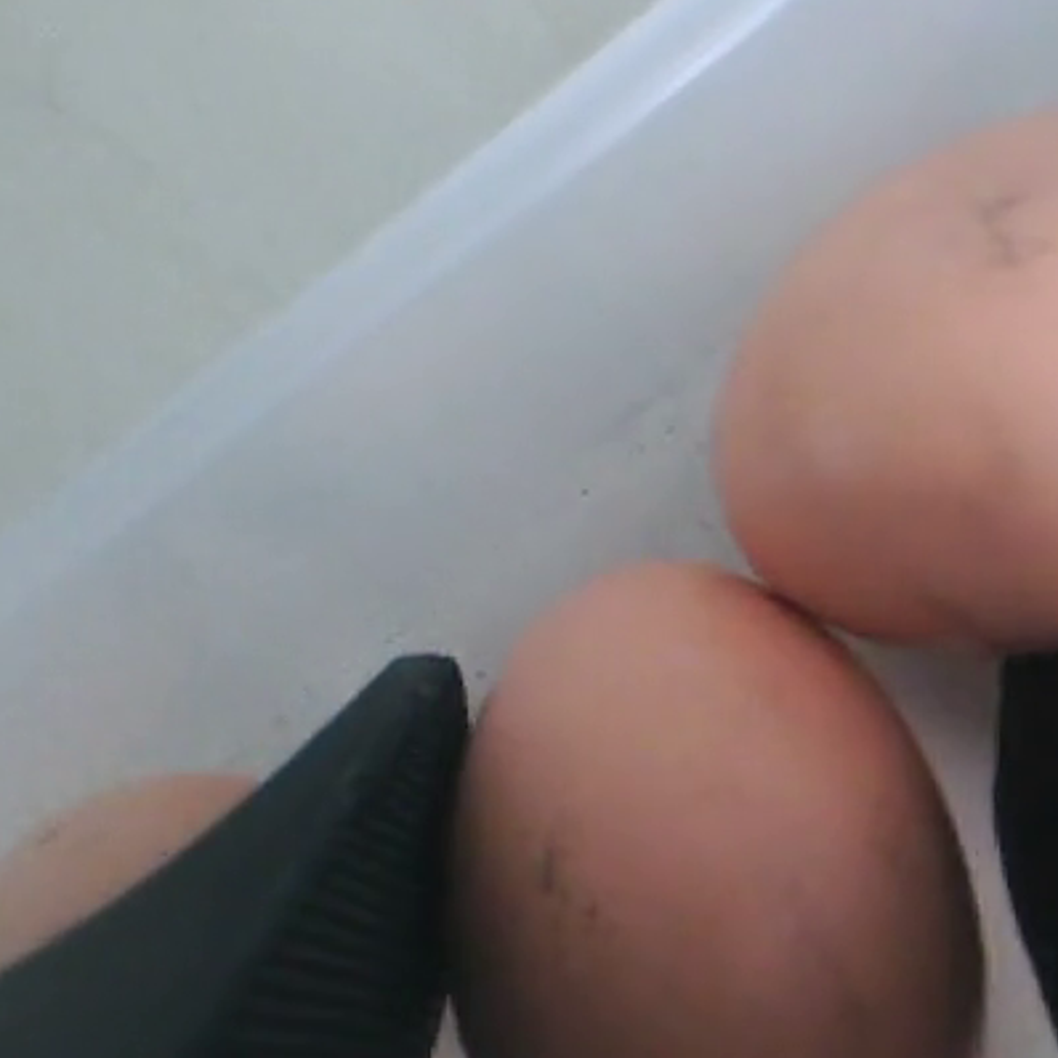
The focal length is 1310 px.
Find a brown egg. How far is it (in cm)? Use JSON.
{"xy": [711, 870], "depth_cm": 8.8}
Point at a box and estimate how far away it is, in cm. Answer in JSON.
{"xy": [469, 423], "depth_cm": 15.2}
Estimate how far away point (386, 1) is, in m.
0.163
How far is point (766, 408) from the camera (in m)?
0.103
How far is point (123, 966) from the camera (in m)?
0.072
